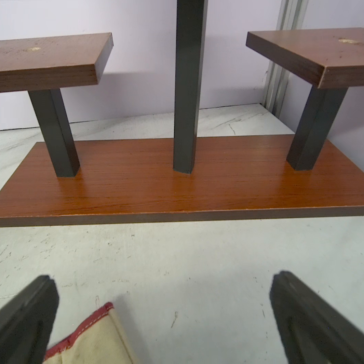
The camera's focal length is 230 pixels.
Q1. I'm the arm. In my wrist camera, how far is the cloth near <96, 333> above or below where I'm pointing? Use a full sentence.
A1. To bring the jaws onto the cloth near <96, 333> vertically in the wrist view, the gripper should travel 0.093 m down.

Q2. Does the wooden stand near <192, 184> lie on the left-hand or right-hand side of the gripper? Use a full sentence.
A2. To line up with the wooden stand near <192, 184>, the gripper must shift right.

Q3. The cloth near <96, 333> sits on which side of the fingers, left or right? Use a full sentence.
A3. In this image, the cloth near <96, 333> sits on the gripper's left.

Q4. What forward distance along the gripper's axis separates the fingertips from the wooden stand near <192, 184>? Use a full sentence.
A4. The wooden stand near <192, 184> lies ahead of the gripper tips, along the gripper axis, by 0.181 m.

